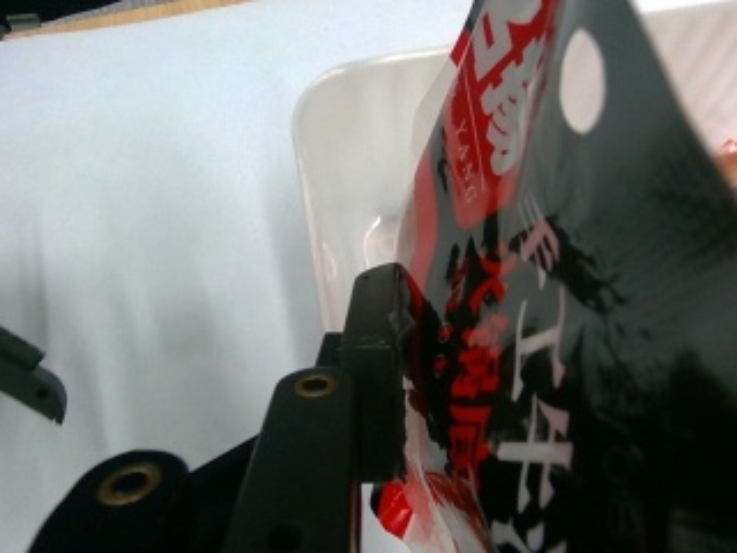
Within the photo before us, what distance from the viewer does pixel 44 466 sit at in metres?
0.22

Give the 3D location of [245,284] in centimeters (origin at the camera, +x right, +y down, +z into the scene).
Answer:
(-5.8, 0.4, 24.2)

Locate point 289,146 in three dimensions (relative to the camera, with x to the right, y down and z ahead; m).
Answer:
(-0.042, -0.069, 0.271)

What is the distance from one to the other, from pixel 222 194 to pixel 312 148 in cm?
10.5

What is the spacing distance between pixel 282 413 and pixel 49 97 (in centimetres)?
30.6

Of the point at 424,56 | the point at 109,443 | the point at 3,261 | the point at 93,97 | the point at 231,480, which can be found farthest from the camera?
the point at 93,97

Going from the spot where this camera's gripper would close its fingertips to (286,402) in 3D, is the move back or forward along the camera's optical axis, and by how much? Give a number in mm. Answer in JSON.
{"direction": "back", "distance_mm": 39}

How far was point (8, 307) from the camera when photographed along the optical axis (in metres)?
0.25

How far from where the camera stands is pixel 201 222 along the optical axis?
257 mm

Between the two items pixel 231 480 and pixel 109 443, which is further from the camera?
pixel 109 443

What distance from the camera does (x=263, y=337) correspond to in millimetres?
232

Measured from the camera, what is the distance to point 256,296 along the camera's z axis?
0.787 ft

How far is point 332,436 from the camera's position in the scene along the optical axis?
6.5 centimetres

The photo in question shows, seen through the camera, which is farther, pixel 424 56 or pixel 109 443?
pixel 109 443

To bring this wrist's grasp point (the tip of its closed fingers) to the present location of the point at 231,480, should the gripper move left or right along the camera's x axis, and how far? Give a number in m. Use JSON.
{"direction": "left", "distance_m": 0.037}

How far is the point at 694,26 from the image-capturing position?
0.589 ft

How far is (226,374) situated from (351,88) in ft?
0.44

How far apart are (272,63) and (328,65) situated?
0.106ft

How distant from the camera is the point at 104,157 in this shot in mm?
277

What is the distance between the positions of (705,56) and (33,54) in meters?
0.36

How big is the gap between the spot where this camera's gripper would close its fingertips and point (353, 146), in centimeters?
10.6

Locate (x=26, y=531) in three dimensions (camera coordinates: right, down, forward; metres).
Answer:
(-0.136, 0.101, 0.210)

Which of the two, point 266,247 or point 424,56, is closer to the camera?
point 424,56

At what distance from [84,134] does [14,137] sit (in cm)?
3.7

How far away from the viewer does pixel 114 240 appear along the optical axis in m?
0.26

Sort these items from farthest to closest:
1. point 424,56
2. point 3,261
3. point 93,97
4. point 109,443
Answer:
1. point 93,97
2. point 3,261
3. point 109,443
4. point 424,56

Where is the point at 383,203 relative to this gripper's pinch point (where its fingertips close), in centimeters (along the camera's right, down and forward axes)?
(-1.0, -4.1, 13.1)
